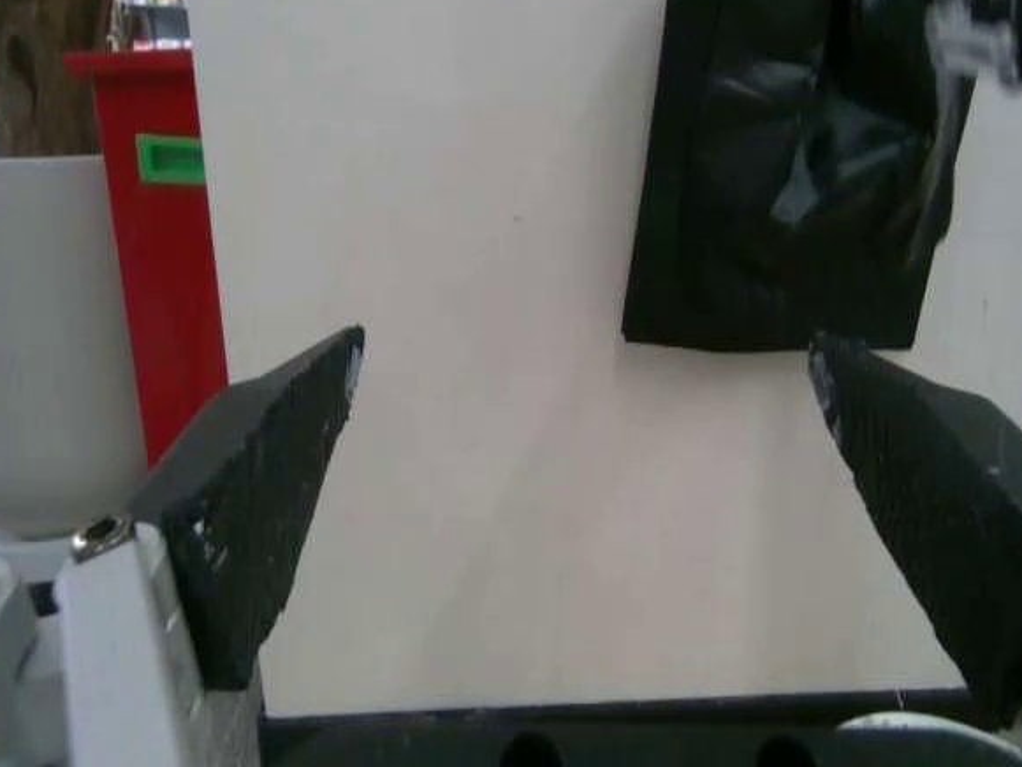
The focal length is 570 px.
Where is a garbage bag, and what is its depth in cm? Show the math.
Position in the image: (810, 120)
Opposite edges: (654, 113), (956, 154)
Apparent size = √((956 - 654)² + (154 - 113)²) = 305 px
Physical size ≈ 27.0 cm
Depth = focal length · physical size / apparent size = 570 · 27.0 / 305 = 50.5 cm
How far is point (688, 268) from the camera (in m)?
0.494
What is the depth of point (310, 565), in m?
0.603
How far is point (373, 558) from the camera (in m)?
0.608
